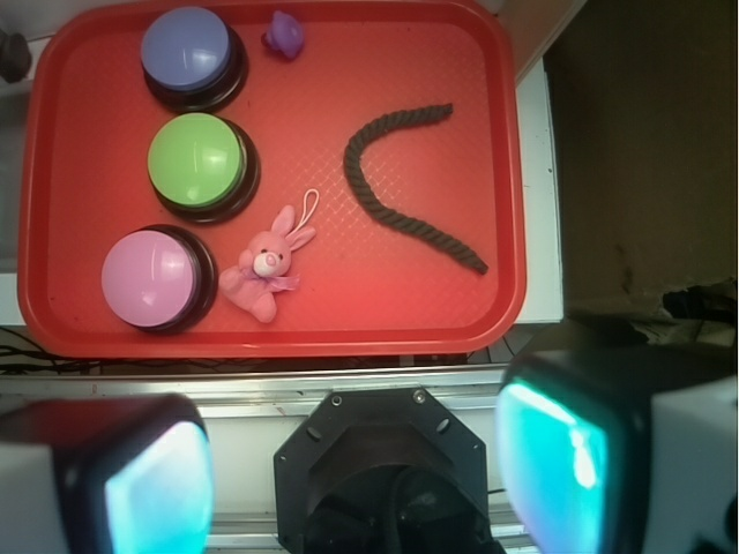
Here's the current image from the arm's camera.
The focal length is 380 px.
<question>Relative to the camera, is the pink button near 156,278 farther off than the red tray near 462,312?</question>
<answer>Nope.</answer>
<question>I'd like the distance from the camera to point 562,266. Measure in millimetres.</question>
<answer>Maybe 317 millimetres.</answer>
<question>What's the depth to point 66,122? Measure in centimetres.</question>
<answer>31.8 centimetres from the camera.</answer>
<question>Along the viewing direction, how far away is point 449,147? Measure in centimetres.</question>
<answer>32.1 centimetres or so.</answer>
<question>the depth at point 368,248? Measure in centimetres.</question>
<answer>Estimated at 31.3 centimetres.</answer>
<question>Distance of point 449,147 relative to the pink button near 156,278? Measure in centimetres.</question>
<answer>They're about 25.6 centimetres apart.</answer>
